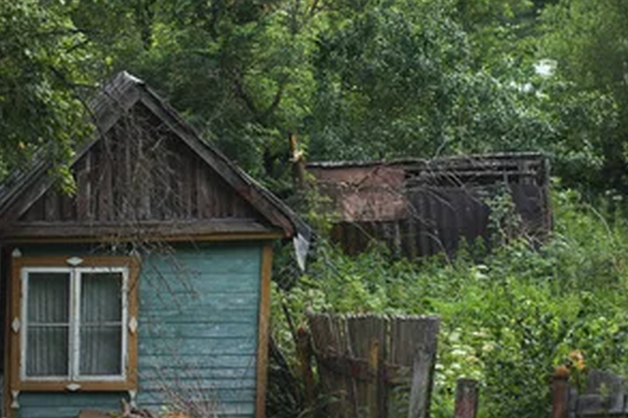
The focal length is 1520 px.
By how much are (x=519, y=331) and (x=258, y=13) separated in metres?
13.2

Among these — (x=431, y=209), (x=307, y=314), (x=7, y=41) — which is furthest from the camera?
(x=431, y=209)

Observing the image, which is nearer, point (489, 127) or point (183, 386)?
point (183, 386)

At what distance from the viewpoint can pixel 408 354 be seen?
14.4 meters

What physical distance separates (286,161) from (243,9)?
2685 millimetres

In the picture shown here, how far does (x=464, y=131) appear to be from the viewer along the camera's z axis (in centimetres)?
2984

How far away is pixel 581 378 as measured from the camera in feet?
38.2

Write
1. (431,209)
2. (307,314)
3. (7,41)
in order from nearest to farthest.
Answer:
(7,41), (307,314), (431,209)

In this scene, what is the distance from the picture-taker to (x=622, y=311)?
15.4 metres

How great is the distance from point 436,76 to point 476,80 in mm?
1309

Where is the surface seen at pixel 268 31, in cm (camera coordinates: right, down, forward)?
(-74, -292, 2493)

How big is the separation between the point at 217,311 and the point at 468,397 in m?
7.59

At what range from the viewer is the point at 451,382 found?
49.5 ft

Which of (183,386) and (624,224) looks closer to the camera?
(183,386)

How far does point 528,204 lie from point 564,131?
8215 mm

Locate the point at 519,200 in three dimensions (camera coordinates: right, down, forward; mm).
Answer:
(3555, -149, 26333)

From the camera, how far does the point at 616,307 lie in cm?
1648

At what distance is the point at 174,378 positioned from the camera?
18.9 meters

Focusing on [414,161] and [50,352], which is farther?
[414,161]

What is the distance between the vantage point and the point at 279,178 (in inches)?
1011

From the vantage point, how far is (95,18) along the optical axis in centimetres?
2926

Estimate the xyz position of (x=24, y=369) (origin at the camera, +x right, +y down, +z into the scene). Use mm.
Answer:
(-3538, 1963, 18724)

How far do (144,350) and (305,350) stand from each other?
82.0 inches
